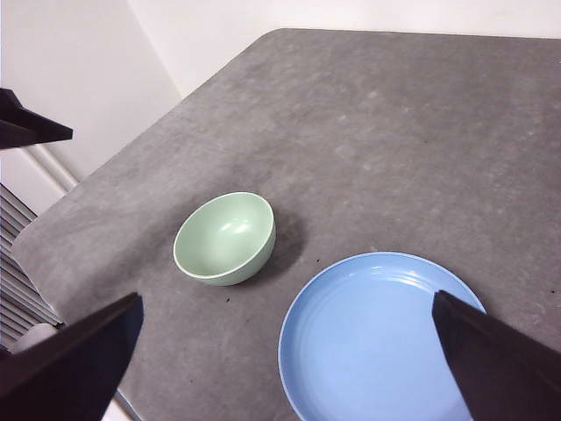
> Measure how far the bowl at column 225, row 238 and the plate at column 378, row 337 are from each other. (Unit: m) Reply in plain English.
About 0.256 m, straight-line.
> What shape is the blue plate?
Round, with a raised rim
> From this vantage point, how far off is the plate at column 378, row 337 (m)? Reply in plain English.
It's about 0.399 m away.
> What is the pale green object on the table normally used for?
It is a bowl, normally used for holding food such as soup or cereal.
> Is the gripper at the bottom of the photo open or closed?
The gripper is open, with a wide gap between its two dark fingers.
